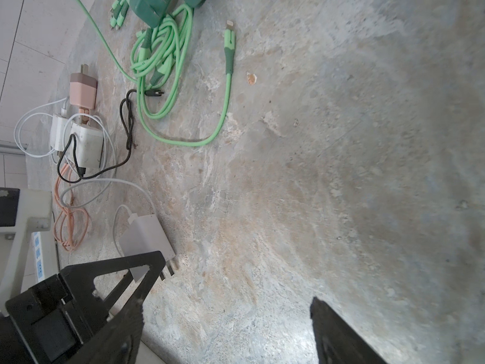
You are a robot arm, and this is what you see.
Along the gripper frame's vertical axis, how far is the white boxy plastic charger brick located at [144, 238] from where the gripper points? down by 4.5 cm
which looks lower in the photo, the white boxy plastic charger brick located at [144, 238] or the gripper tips the gripper tips
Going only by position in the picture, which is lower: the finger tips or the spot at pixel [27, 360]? the spot at pixel [27, 360]
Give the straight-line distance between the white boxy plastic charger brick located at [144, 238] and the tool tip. 14.5 cm
